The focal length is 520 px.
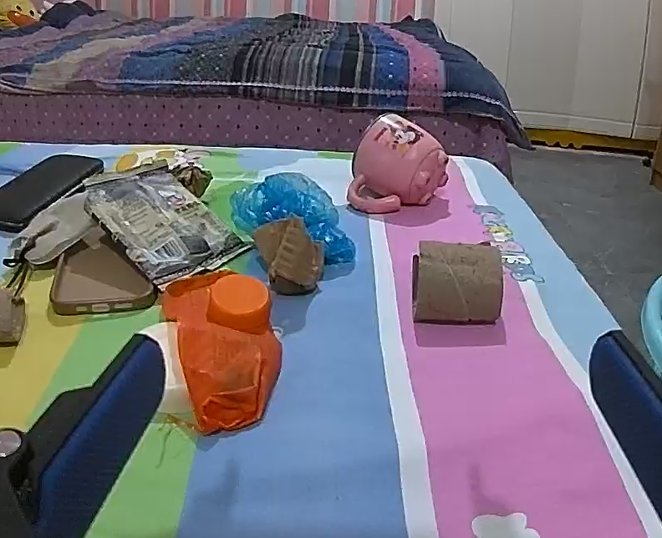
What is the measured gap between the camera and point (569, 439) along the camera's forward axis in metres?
0.23

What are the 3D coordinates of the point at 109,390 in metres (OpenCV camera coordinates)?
(-0.042, 0.024, 0.091)

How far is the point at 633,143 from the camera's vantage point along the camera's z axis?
2.50 meters

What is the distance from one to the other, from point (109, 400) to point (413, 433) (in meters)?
0.19

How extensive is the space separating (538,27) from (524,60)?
7.73 inches

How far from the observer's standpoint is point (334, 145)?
124.0cm

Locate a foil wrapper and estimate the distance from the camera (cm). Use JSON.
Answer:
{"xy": [165, 231], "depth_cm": 37.9}

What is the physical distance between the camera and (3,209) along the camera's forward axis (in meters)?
0.42

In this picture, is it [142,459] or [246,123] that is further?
[246,123]

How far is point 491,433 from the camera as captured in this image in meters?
0.24

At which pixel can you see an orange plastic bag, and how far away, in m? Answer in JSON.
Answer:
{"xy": [227, 355], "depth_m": 0.266}

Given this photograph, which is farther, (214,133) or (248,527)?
(214,133)

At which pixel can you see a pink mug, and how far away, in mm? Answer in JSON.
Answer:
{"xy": [403, 164], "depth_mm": 464}

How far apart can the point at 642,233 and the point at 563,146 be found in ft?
3.46

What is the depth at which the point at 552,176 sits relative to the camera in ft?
6.88

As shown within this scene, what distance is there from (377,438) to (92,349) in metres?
0.18

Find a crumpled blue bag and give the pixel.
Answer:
[294,209]

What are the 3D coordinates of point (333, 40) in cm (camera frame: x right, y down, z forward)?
(0.2, -63.9, 135.0)

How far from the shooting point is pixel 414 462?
233 mm

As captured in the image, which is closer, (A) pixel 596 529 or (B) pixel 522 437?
(A) pixel 596 529

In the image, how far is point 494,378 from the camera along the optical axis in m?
0.28
